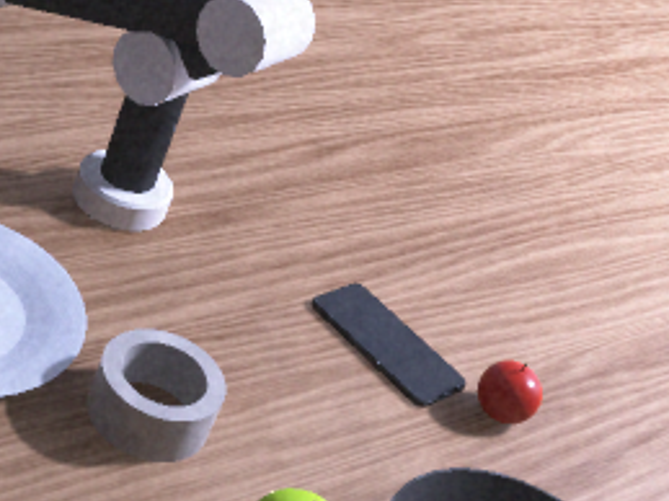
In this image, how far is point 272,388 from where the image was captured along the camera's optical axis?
4.312 ft

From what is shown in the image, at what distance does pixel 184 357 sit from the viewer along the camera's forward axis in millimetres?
1234

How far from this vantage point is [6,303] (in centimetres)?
126.1

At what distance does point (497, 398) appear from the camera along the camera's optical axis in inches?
53.99

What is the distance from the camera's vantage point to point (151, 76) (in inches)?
52.03

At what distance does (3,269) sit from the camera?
1291 millimetres

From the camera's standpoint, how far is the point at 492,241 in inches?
65.50

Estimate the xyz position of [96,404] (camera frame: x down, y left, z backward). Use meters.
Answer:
(0.127, 0.196, -1.184)

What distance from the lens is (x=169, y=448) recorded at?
46.42 inches

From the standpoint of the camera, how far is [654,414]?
1.51 m
